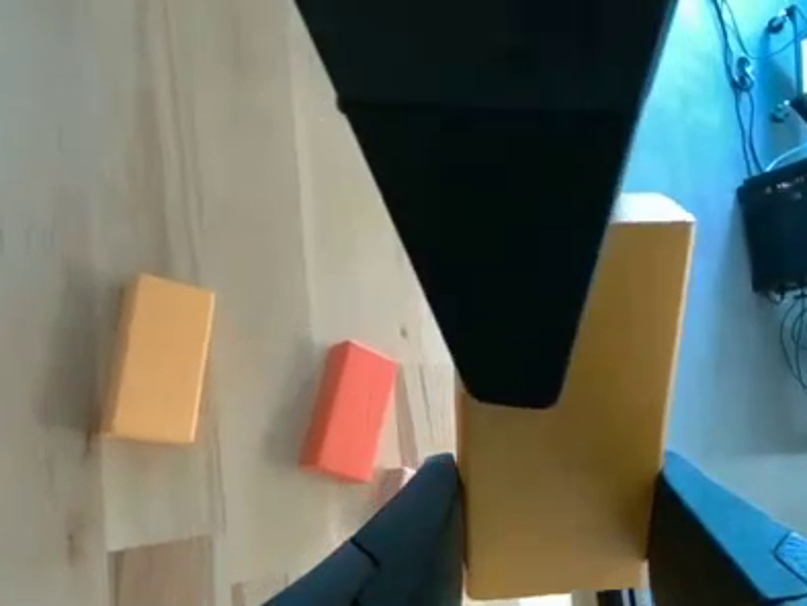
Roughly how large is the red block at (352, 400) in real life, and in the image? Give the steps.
Physical span ≈ 6.1 cm
Edge pixels: (334, 476), (366, 347)
Span in pixels = √((366 − 334)² + (476 − 347)²) = 133 px
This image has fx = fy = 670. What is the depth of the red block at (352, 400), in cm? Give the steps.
Distance = focal length × physical span ÷ span in pixels = 670 × 6.1 ÷ 133 = 30.7 cm
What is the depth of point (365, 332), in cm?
33.3
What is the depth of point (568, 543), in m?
0.099
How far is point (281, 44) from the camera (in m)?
0.323
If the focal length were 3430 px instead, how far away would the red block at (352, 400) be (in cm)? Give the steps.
Distance = focal length × physical span ÷ span in pixels = 3430 × 6.1 ÷ 133 = 157.3 cm
